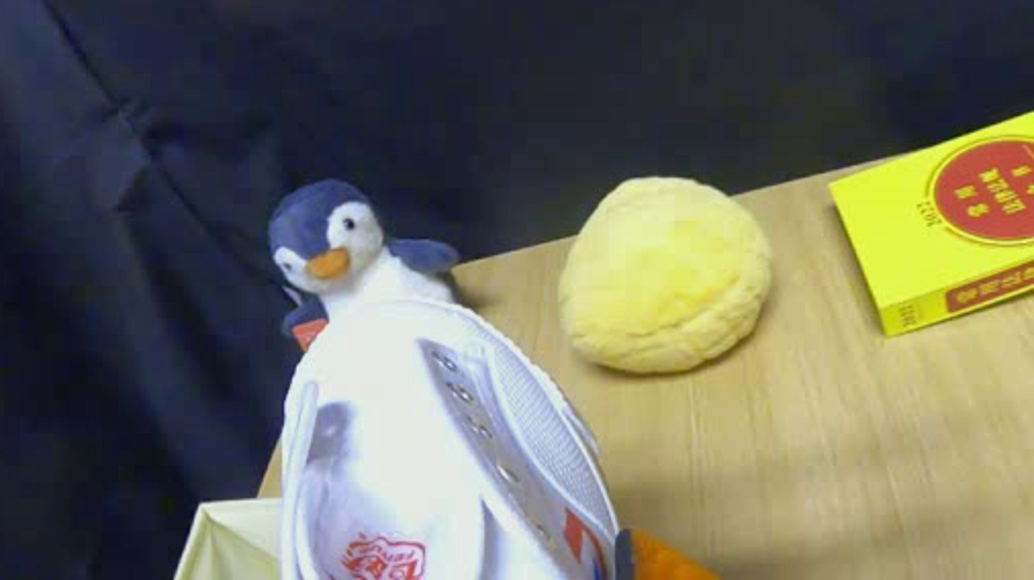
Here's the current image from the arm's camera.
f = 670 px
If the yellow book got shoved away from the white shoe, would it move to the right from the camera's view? yes
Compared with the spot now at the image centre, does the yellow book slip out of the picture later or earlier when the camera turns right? later
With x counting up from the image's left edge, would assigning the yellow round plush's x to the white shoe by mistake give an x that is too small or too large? too large
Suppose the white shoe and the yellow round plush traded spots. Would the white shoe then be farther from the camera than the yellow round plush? yes
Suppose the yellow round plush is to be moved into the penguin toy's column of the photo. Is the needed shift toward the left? yes
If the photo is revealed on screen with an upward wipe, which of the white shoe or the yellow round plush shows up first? the white shoe
